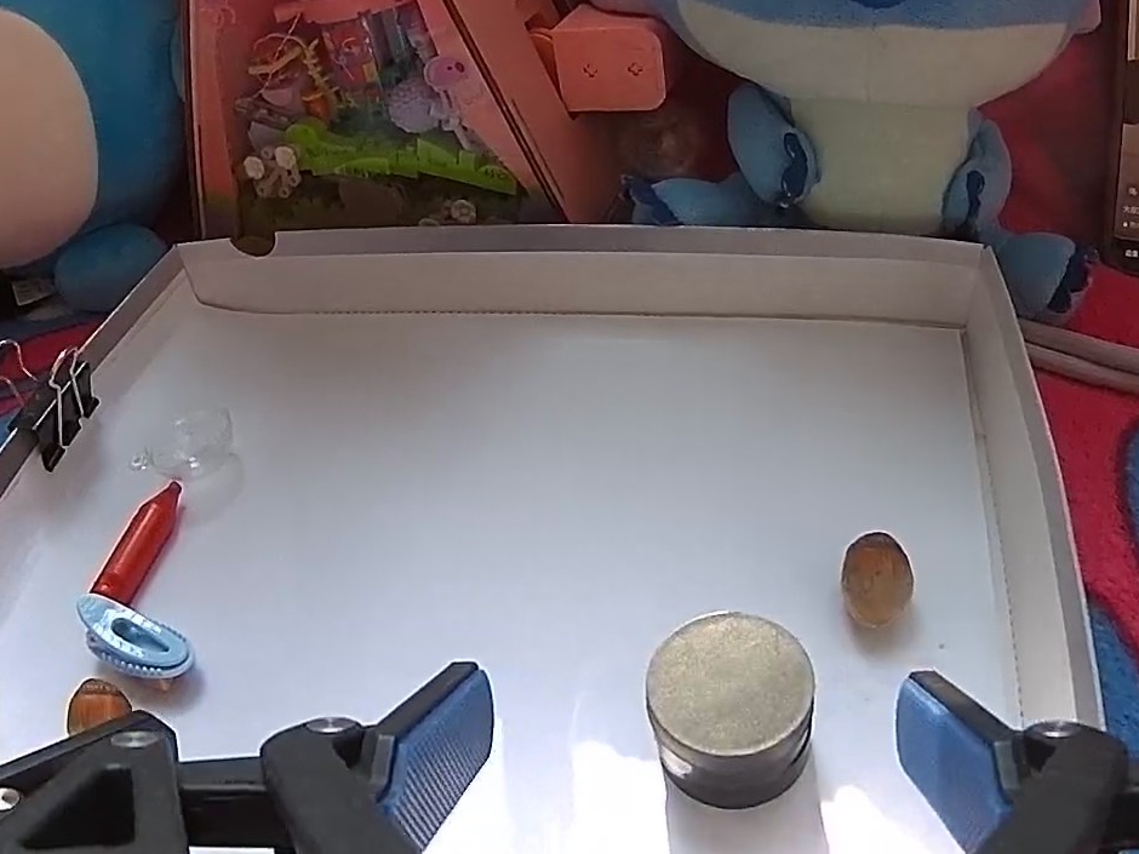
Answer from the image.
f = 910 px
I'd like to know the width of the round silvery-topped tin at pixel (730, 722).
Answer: It's about 1.2 in across.
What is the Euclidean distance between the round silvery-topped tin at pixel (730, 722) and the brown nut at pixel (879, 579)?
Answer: Straight line: 2.3 in.
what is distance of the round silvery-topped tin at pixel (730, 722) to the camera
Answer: The round silvery-topped tin at pixel (730, 722) sits about 6.5 in away.
